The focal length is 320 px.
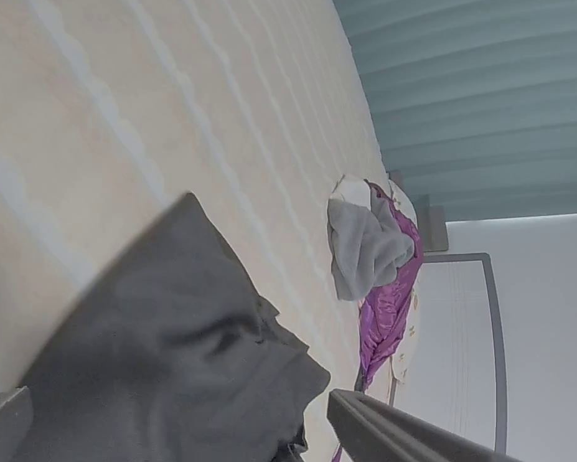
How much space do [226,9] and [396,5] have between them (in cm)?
134.0

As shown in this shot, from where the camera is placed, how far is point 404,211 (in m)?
1.409

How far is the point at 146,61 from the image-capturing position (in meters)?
0.188

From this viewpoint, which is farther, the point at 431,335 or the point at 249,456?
the point at 431,335

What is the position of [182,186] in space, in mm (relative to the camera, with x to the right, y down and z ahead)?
(-71, -31, 211)

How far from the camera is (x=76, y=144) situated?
136mm

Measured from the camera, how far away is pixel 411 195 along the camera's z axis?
6.337ft

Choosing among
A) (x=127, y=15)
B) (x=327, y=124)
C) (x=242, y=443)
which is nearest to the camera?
(x=127, y=15)

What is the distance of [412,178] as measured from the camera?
72.92 inches

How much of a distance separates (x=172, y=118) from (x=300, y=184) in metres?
0.237

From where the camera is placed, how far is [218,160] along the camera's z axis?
0.253m

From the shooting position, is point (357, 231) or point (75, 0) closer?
point (75, 0)

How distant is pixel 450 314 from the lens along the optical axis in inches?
55.55

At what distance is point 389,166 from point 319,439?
1.612 meters

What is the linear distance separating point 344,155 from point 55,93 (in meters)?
0.622

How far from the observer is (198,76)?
24.0 cm

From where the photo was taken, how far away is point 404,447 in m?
0.065

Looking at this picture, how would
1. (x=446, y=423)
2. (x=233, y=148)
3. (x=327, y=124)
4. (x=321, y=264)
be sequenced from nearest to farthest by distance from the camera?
(x=233, y=148) → (x=321, y=264) → (x=327, y=124) → (x=446, y=423)

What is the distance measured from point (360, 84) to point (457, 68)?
588mm

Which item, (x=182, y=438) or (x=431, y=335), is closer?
(x=182, y=438)

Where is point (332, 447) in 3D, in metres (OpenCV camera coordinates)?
(0.100, 0.379, 0.527)

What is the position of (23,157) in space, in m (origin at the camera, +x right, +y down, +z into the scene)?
(-0.114, -0.035, 0.109)

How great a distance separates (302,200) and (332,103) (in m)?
0.332
